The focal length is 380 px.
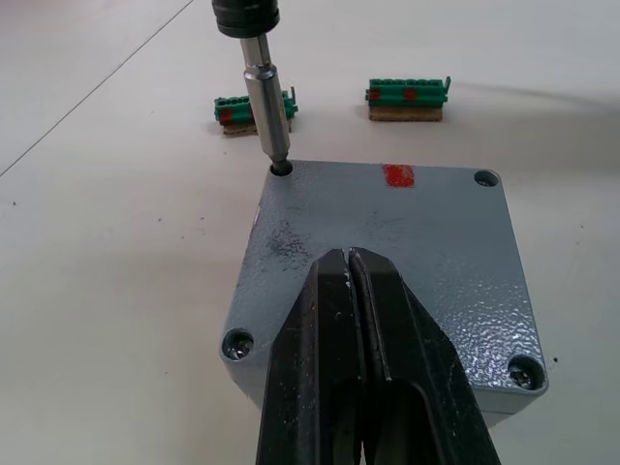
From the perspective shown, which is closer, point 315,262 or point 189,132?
point 315,262

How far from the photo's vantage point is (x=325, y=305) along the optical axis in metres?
0.073

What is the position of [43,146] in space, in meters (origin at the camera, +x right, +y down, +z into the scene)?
(-0.154, -0.048, 0.217)

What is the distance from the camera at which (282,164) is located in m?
0.124

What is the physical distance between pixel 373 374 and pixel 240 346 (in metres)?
0.039

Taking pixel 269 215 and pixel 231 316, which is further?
pixel 269 215

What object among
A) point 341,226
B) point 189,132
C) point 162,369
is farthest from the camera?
point 189,132

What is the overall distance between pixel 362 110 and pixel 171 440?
19.4 cm

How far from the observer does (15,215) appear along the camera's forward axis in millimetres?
185

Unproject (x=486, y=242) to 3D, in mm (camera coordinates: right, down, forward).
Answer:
(50, 3, 106)

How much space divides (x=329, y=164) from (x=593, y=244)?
0.129 metres

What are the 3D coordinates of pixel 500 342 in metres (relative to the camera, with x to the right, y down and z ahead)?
(0.044, 0.026, 0.088)

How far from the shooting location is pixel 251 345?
0.295 feet

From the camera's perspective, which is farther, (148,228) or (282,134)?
(148,228)

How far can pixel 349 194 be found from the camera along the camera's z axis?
0.118 m

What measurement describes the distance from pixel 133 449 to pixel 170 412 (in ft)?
0.048

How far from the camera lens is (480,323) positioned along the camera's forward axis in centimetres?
9.1

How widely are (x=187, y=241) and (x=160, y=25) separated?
226mm

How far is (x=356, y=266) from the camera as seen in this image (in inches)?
3.69

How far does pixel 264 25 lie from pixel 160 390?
11.9 centimetres

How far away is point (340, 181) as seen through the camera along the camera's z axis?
0.400 feet

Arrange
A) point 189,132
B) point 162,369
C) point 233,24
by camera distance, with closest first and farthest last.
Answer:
point 233,24
point 162,369
point 189,132

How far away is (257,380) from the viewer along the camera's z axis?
90 mm
